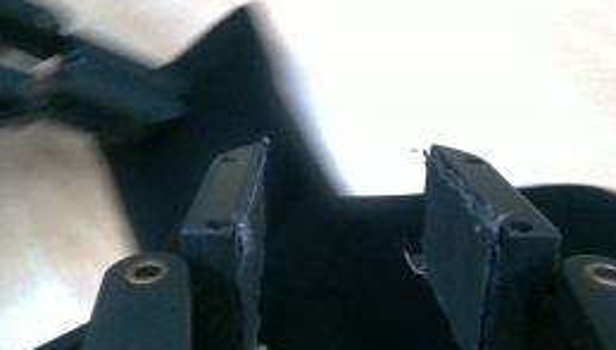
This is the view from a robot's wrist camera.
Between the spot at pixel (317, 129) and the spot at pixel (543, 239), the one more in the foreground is the spot at pixel (543, 239).
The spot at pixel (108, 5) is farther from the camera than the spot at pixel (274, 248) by 2.5 inches.
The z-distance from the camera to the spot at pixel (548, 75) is 7.6 inches.
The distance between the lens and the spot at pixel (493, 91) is 7.6 inches.
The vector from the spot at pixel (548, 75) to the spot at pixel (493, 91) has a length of 0.9 inches.
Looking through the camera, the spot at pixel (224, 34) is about 8.2 inches away.
